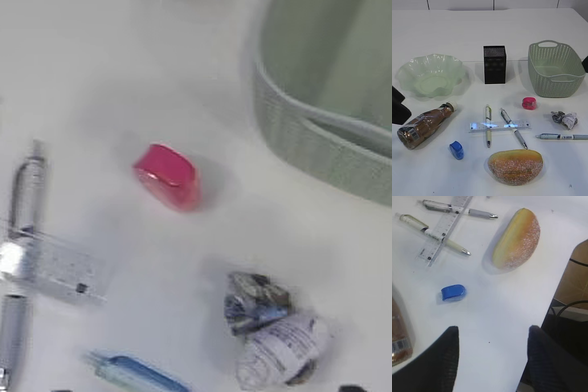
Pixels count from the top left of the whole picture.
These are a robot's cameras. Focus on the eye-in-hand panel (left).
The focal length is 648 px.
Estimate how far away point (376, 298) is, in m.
0.36
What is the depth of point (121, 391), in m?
0.35
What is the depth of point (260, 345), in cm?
33.0
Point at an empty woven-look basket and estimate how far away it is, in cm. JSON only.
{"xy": [375, 150], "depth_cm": 30.6}
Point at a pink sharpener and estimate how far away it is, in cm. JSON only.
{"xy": [165, 177], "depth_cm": 34.7}
